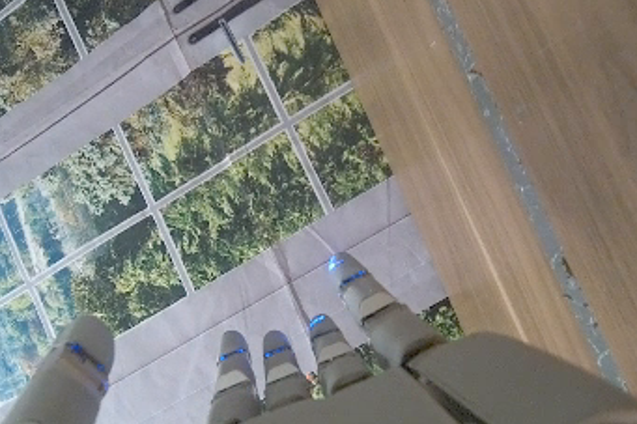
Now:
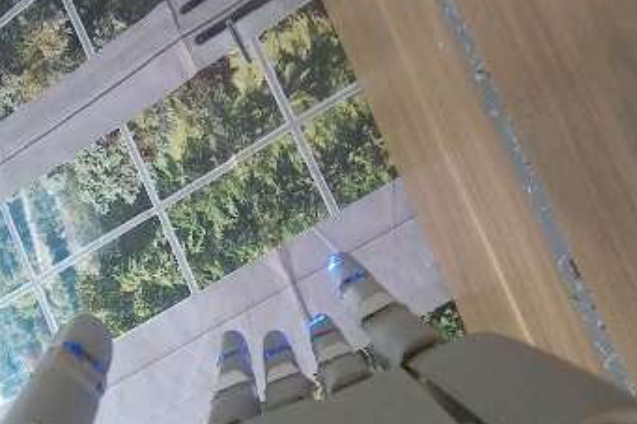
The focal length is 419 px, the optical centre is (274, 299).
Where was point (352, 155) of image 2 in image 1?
[346, 154]
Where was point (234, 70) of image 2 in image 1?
[227, 69]
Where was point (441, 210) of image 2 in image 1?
[435, 208]
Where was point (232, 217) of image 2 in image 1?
[227, 217]
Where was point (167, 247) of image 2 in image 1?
[162, 247]
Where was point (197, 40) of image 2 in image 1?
[189, 39]
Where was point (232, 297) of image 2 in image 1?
[228, 297]
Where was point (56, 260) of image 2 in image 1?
[51, 262]
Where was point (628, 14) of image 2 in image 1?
[617, 15]
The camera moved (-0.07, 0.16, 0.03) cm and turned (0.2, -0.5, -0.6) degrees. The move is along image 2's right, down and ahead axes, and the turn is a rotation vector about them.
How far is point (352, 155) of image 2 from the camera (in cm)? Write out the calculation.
In image 1: (346, 154)
Lens distortion: small, but non-square pixels can throw off triangulation
Depth by eye ≈ 50.5 cm
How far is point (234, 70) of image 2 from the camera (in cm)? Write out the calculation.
In image 1: (227, 69)
Lens distortion: small, but non-square pixels can throw off triangulation
Depth by eye ≈ 52.4 cm
